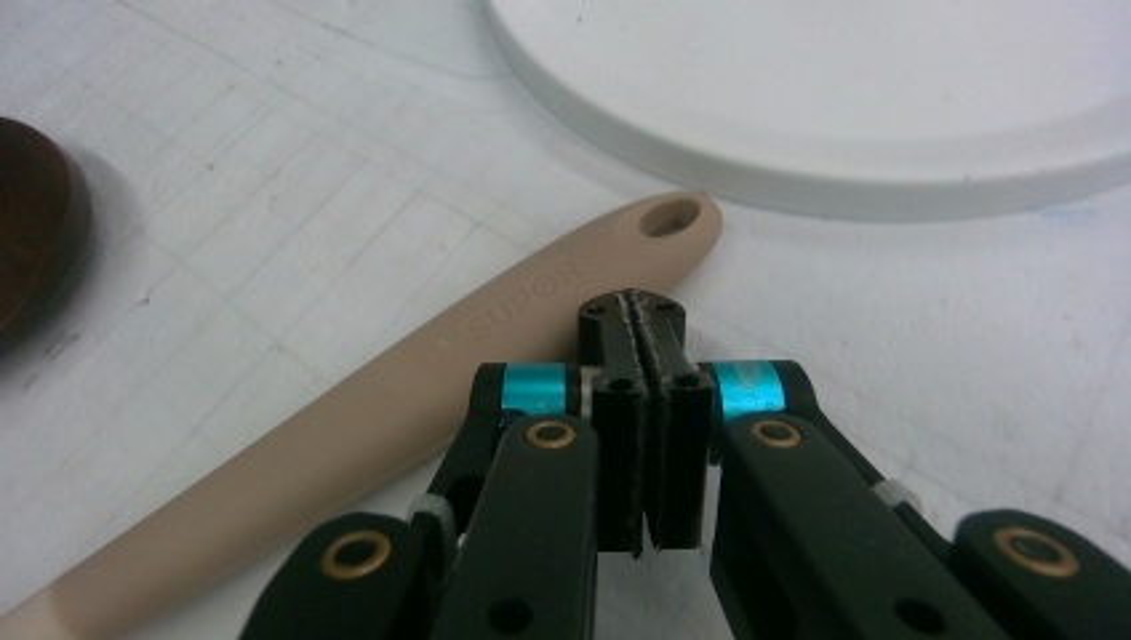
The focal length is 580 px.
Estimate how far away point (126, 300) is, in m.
0.14
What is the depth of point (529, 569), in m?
0.05
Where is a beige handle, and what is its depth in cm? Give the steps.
Pixel: (380, 422)
Edges: (336, 388), (395, 474)
Apparent size = sqrt((395 - 336)**2 + (474 - 388)**2) = 104 px
Actual size ~ 1.7 cm
Depth = focal length * actual size / apparent size = 580 * 1.7 / 104 = 9.5 cm
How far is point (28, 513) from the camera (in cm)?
11.8
